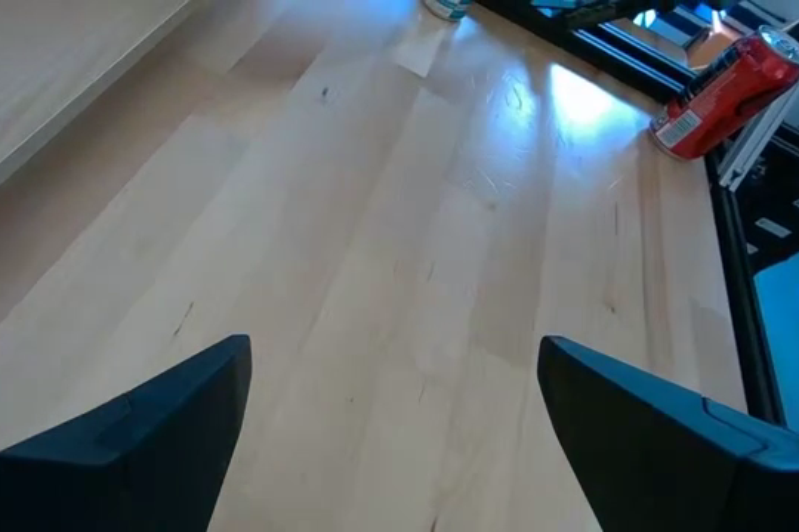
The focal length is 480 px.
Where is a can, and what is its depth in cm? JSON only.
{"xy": [764, 64], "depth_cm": 42.3}
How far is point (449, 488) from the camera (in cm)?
25.8
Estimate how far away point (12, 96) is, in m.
0.240
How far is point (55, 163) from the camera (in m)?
0.280
